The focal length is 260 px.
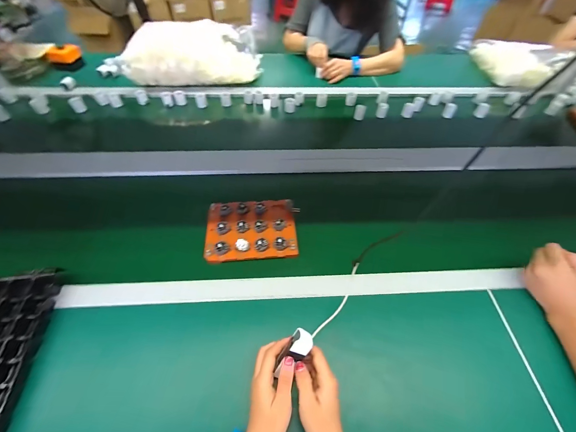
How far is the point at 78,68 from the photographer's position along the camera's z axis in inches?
39.38

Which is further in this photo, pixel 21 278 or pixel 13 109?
pixel 13 109

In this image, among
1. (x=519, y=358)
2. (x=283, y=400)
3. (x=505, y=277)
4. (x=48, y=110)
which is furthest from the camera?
(x=48, y=110)

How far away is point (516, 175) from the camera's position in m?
0.843

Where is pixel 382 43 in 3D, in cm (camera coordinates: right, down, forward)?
(36.5, -67.0, 101.7)

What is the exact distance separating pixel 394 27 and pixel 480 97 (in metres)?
0.396

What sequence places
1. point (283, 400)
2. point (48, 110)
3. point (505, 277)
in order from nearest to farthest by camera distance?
point (283, 400) < point (505, 277) < point (48, 110)

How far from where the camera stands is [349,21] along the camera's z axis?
987mm

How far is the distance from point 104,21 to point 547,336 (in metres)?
2.865

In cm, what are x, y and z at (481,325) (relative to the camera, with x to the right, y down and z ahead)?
(35.7, 20.3, 48.3)

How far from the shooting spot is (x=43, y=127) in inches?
37.62

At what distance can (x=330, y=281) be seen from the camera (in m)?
0.558

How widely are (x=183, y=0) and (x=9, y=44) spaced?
180.4 cm

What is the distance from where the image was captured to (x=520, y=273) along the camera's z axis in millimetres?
504

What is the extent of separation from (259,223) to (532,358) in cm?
53.4

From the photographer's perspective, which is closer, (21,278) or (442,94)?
(21,278)

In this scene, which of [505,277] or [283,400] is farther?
[505,277]

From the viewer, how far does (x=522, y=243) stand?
2.795 feet

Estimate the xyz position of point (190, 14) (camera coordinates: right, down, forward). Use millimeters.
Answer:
(-847, -1744, 2257)

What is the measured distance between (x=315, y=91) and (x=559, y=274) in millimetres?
799

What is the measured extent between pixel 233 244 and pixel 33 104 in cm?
81.9

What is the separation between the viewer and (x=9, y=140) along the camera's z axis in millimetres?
864

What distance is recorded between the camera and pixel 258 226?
56.6 cm
